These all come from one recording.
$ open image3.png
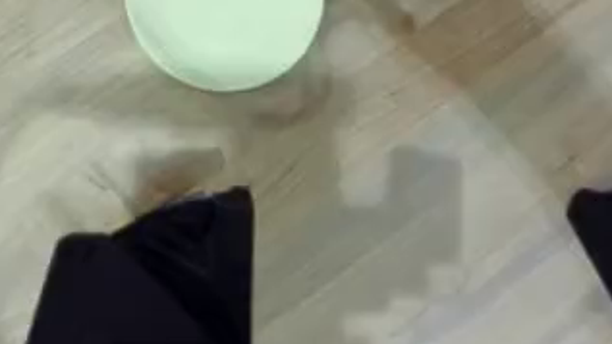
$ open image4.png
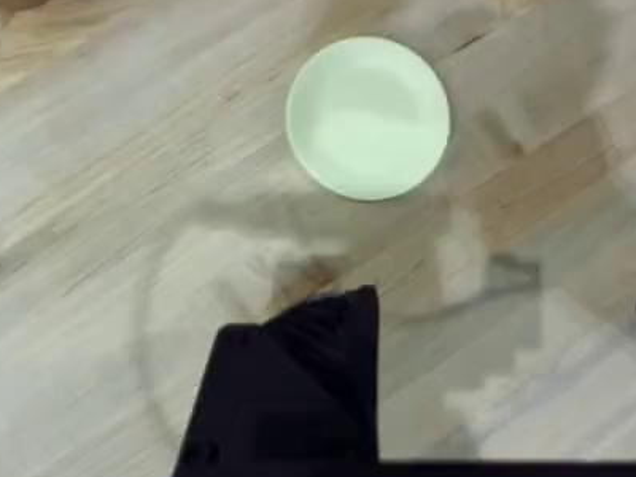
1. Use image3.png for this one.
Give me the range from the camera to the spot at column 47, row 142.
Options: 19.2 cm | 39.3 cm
39.3 cm
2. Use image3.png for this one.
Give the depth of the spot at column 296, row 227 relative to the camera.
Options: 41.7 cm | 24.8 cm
41.7 cm
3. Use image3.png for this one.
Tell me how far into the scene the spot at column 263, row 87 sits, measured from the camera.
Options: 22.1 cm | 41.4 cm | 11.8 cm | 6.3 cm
41.4 cm
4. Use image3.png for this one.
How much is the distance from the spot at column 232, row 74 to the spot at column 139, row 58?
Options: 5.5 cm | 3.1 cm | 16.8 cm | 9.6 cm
5.5 cm
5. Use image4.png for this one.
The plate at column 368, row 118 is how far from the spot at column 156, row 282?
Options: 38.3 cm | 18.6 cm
18.6 cm
